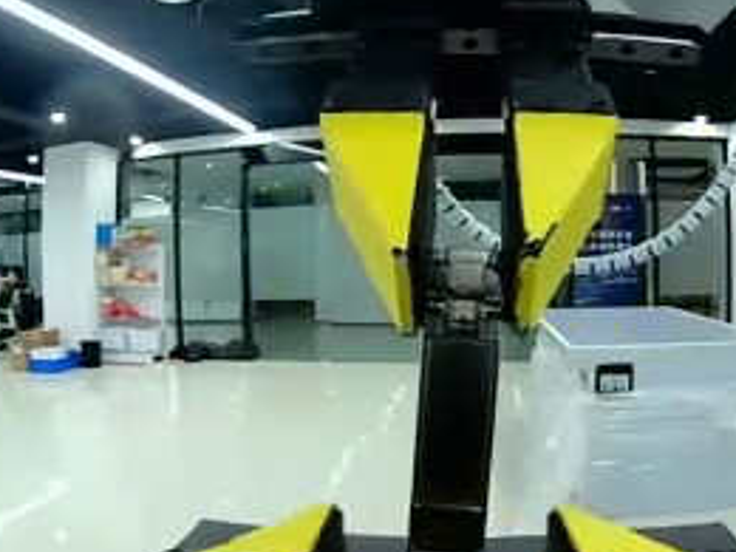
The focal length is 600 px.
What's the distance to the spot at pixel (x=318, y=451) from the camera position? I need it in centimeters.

It's 326.8 cm away.

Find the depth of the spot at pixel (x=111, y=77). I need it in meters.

About 4.605 m from the camera.

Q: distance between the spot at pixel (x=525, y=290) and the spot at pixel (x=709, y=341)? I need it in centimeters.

About 247.4 cm.

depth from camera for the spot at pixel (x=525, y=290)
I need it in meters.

It's 0.100 m away.

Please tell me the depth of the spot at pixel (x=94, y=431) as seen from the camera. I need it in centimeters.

About 356.7 cm from the camera.

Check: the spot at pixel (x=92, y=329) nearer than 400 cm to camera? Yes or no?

no

